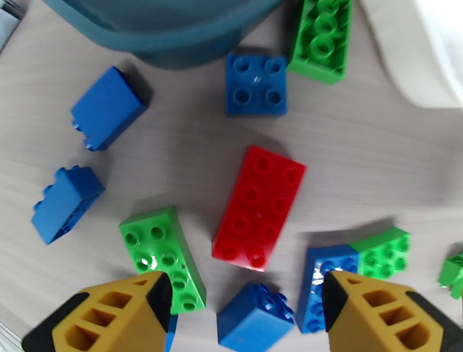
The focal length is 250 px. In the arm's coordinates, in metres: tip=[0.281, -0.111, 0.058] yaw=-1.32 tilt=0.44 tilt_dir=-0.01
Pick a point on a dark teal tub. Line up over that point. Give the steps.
Dark teal tub: at (168, 26)
Where the gripper would land: (234, 261)
Error right in the picture ≈ -0.041 m
Error up in the picture ≈ 0.135 m
Picture right, in the arm's axes = (cos(yaw), sin(yaw)) = (cos(-1.32), sin(-1.32)) = (0.248, -0.969)
Picture up, in the arm's axes = (-sin(yaw), cos(yaw)) = (0.969, 0.248)
Move = error right × picture right + error up × picture up = -0.041 × (0.248, -0.969) + 0.135 × (0.969, 0.248) = (0.121, 0.073) m
Goal = tip + move = (0.281, -0.111) + (0.121, 0.073) = (0.402, -0.038) m
Length of the move = √(0.121² + 0.073²) = 0.141 m
Lined up to begin with (within 0.02 m)? 0.141 ≥ 0.02, so no
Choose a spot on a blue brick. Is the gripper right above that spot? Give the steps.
Blue brick: at (255, 318)
Where the gripper would land: (234, 261)
Error right in the picture ≈ 0.011 m
Error up in the picture ≈ -0.034 m
Picture right, in the arm's axes = (cos(yaw), sin(yaw)) = (cos(-1.32), sin(-1.32)) = (0.248, -0.969)
Picture up, in the arm's axes = (-sin(yaw), cos(yaw)) = (0.969, 0.248)
Move = error right × picture right + error up × picture up = 0.011 × (0.248, -0.969) + (-0.034) × (0.969, 0.248) = (-0.030, -0.019) m
Goal = tip + move = (0.281, -0.111) + (-0.030, -0.019) = (0.251, -0.130) m
Length of the move = √((-0.030)² + (-0.019)²) = 0.036 m
Lined up (within 0.02 m)? 0.036 ≥ 0.02, so no
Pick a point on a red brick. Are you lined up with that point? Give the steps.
Red brick: at (258, 208)
Where the gripper would land: (234, 261)
Error right in the picture ≈ 0.013 m
Error up in the picture ≈ 0.029 m
Picture right, in the arm's axes = (cos(yaw), sin(yaw)) = (cos(-1.32), sin(-1.32)) = (0.248, -0.969)
Picture up, in the arm's axes = (-sin(yaw), cos(yaw)) = (0.969, 0.248)
Move = error right × picture right + error up × picture up = 0.013 × (0.248, -0.969) + 0.029 × (0.969, 0.248) = (0.031, -0.005) m
Goal = tip + move = (0.281, -0.111) + (0.031, -0.005) = (0.312, -0.116) m
Length of the move = √(0.031² + (-0.005)²) = 0.031 m
Lined up (within 0.02 m)? 0.031 ≥ 0.02, so no
